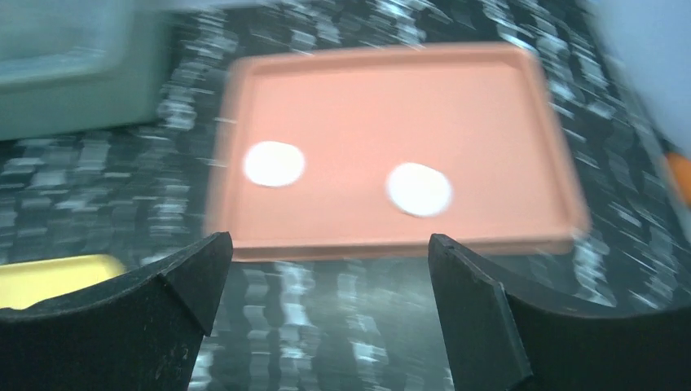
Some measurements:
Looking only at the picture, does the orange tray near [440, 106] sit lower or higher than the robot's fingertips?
The orange tray near [440, 106] is higher in the picture.

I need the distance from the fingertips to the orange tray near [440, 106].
The orange tray is 30.3 centimetres away.

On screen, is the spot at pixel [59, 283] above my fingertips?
No.

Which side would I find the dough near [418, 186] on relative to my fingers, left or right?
Confirmed: right.

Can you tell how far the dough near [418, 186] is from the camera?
Maybe 36.5 centimetres.

